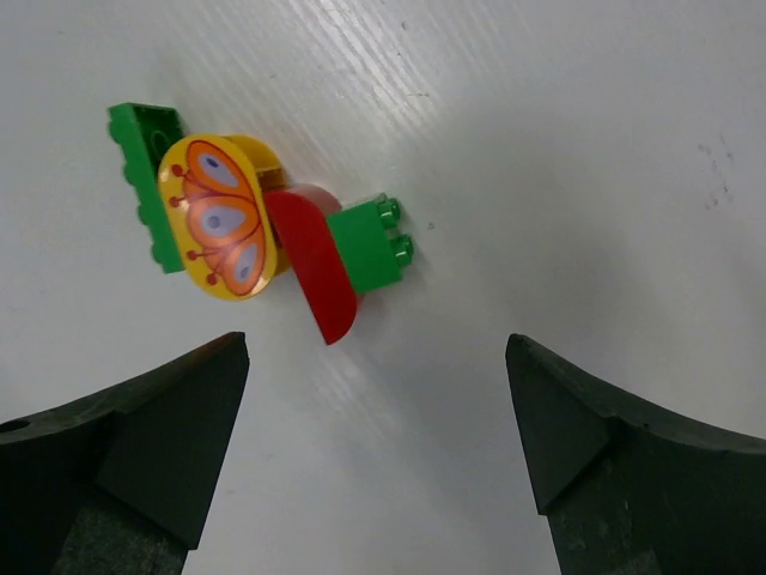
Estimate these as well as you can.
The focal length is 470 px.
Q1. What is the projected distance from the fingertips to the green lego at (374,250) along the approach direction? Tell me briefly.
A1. The green lego at (374,250): 4.0 cm.

